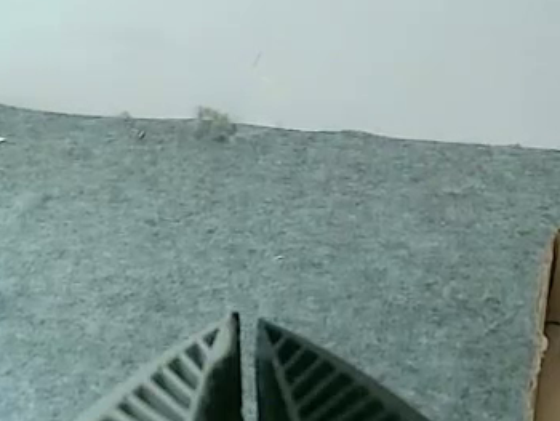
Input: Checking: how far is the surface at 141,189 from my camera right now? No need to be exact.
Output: around 54 cm
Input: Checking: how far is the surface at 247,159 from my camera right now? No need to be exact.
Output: around 56 cm
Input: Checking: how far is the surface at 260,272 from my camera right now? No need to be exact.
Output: around 46 cm
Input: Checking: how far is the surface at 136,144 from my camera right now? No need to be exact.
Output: around 59 cm
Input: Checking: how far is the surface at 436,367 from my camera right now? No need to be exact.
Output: around 39 cm
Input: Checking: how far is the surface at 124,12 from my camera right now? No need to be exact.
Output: around 57 cm
